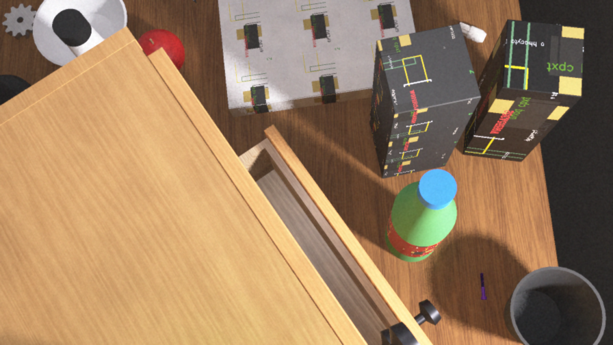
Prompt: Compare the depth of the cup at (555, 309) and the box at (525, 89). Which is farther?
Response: The cup

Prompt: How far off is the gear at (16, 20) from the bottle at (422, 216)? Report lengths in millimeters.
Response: About 610 millimetres

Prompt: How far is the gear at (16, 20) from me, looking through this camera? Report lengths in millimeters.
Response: About 825 millimetres

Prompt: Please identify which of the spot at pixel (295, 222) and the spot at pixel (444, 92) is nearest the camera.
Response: The spot at pixel (444, 92)

